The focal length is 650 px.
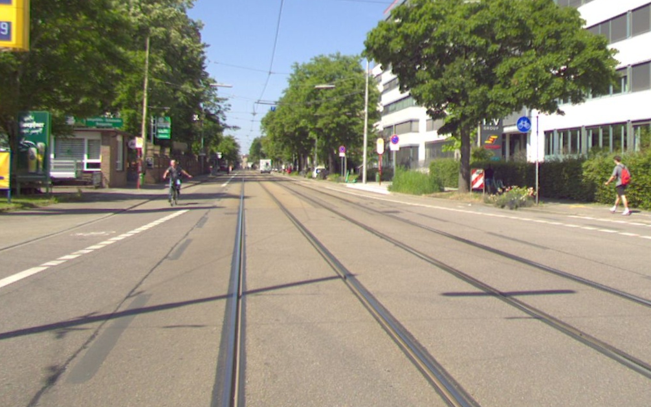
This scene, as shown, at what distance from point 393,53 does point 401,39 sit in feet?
2.53

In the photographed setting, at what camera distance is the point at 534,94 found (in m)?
22.2

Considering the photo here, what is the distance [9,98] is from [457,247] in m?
21.0

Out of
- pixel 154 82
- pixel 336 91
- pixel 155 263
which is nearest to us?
pixel 155 263

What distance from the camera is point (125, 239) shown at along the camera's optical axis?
48.4 feet

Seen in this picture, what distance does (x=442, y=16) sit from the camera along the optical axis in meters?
26.3

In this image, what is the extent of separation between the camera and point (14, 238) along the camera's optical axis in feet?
50.2

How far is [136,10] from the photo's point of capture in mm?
57746

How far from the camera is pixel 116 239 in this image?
14.6 m

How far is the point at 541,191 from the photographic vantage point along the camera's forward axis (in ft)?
94.8

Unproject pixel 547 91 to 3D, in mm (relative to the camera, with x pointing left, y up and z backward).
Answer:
(-7869, 3829, -21960)

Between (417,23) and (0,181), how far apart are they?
56.8 ft

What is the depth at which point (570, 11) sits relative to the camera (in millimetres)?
24957

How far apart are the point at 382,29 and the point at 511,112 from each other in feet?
28.2

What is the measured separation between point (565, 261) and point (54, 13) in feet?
78.3

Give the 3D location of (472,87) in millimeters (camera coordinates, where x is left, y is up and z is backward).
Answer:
(-5748, 4387, -24511)

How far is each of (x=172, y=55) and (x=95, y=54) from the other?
1250 inches

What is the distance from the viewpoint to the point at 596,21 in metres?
37.8

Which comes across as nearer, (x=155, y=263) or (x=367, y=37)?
(x=155, y=263)

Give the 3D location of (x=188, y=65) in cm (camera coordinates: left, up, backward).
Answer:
(1593, 1595, -7759)

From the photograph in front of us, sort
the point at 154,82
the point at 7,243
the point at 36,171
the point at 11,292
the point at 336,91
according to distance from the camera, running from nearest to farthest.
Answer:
the point at 11,292 → the point at 7,243 → the point at 36,171 → the point at 154,82 → the point at 336,91

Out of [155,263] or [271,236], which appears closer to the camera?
[155,263]
